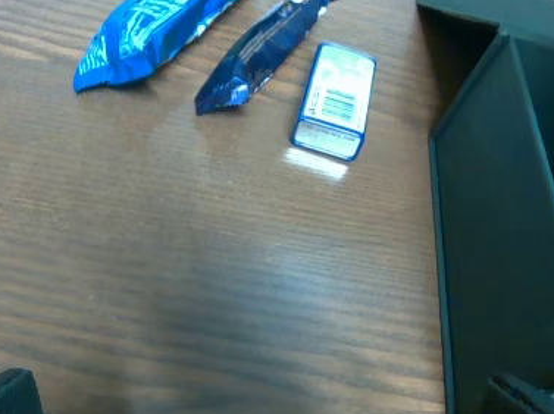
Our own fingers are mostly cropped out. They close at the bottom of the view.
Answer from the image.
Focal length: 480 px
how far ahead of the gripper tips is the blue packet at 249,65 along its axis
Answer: About 21.2 cm along the axis.
